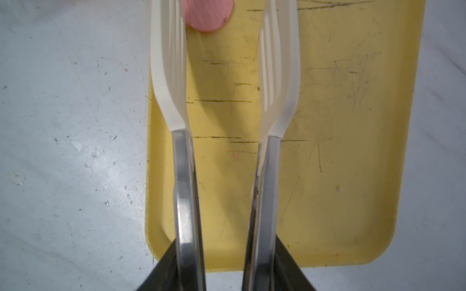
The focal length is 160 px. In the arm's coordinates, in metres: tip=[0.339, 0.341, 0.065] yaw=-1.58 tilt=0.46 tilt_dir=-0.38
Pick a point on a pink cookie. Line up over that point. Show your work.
Pink cookie: at (206, 15)
Spot straight below the gripper: (217, 207)
Gap right in the picture: about -0.010 m
Gap up in the picture: about 0.141 m
Picture right, in the arm's axes = (cos(yaw), sin(yaw)) = (cos(-1.58), sin(-1.58)) = (-0.009, -1.000)
Picture up, in the arm's axes = (-sin(yaw), cos(yaw)) = (1.000, -0.009)
Move = gap right * picture right + gap up * picture up = -0.010 * (-0.009, -1.000) + 0.141 * (1.000, -0.009) = (0.141, 0.009) m
Target = tip + move = (0.339, 0.341) + (0.141, 0.009) = (0.480, 0.350) m
Distance to move = sqrt(0.141^2 + 0.009^2) = 0.141 m
Lined up before the move (within 0.02 m)? 0.141 >= 0.02, so no
